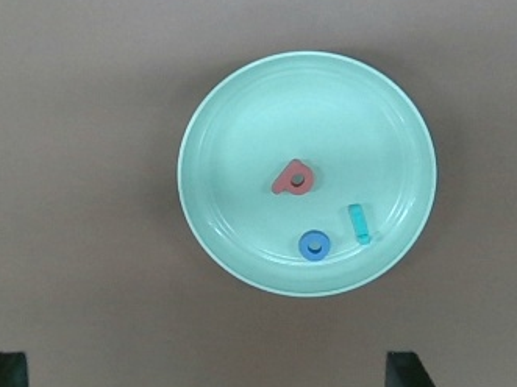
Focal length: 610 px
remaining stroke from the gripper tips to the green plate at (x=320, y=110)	31.6 cm
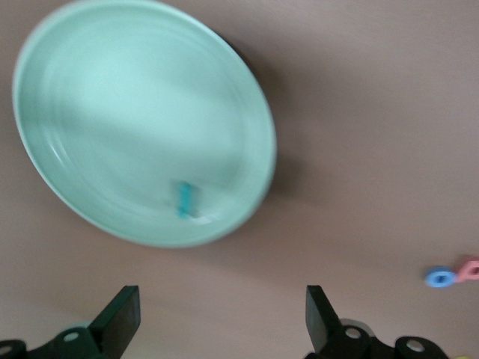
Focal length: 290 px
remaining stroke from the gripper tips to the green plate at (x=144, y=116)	8.0 cm
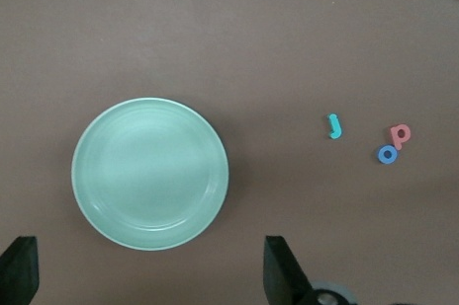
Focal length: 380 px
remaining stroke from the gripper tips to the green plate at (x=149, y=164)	34.0 cm
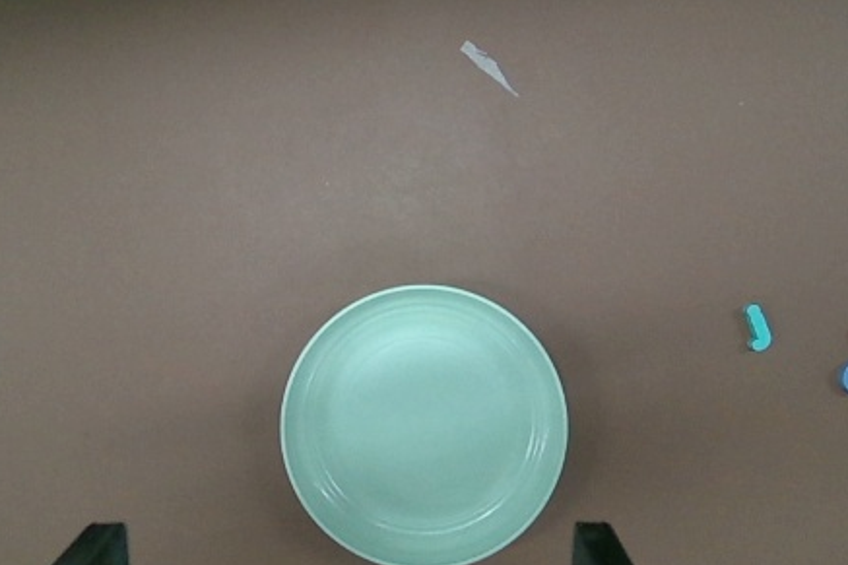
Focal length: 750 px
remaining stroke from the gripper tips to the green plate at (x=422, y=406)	37.0 cm
